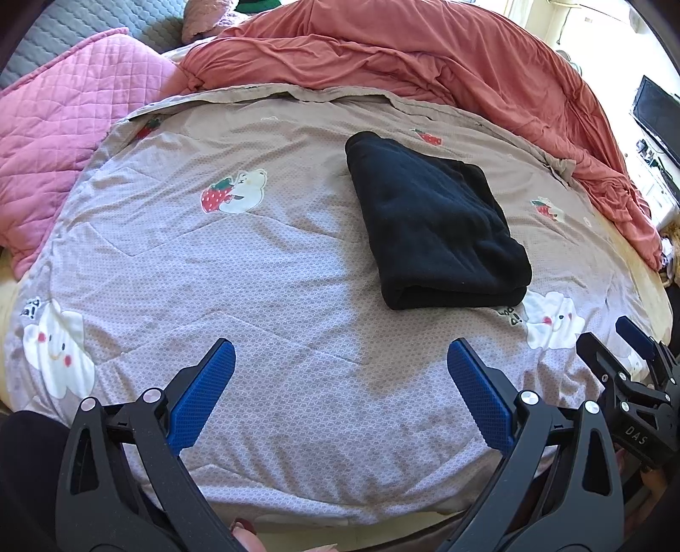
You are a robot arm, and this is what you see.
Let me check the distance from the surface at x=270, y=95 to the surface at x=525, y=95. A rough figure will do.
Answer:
774 mm
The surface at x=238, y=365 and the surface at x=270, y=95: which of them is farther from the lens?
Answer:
the surface at x=270, y=95
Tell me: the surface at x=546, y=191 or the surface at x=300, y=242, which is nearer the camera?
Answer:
the surface at x=300, y=242
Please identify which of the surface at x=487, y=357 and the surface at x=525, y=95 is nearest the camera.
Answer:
the surface at x=487, y=357
